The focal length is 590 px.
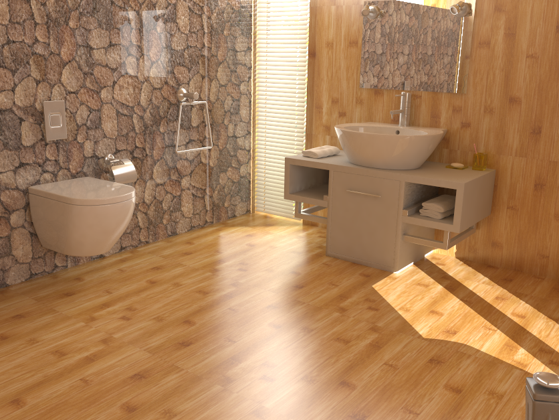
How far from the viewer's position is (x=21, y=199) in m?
3.00

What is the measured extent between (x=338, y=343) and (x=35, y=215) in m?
1.68

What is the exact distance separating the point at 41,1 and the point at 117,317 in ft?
5.21

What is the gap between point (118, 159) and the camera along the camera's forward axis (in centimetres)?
337

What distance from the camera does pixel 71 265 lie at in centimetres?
331

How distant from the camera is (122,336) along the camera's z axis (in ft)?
8.35

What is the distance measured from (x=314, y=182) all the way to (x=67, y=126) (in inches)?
62.9

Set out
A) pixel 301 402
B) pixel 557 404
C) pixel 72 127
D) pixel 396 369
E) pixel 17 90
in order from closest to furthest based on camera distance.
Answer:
pixel 557 404
pixel 301 402
pixel 396 369
pixel 17 90
pixel 72 127

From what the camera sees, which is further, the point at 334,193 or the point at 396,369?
the point at 334,193

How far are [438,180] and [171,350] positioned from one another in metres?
1.62

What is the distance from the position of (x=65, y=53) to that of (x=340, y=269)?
1.89m

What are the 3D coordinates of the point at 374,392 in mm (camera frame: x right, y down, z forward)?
(348, 668, 2164)

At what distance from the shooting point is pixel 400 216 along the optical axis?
328 centimetres

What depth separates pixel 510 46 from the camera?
3.25 metres

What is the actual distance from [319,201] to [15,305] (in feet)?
5.80

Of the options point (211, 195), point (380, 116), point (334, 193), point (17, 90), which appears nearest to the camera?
point (17, 90)

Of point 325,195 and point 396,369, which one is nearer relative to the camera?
point 396,369

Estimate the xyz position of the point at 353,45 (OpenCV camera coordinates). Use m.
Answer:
(0.47, -1.05, 3.81)

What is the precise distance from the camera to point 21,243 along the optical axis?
3.05m

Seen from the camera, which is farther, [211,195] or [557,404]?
[211,195]

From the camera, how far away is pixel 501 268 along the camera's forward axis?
3.48 m

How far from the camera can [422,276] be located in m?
3.32

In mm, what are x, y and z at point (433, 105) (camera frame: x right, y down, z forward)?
(920, -623, 3565)
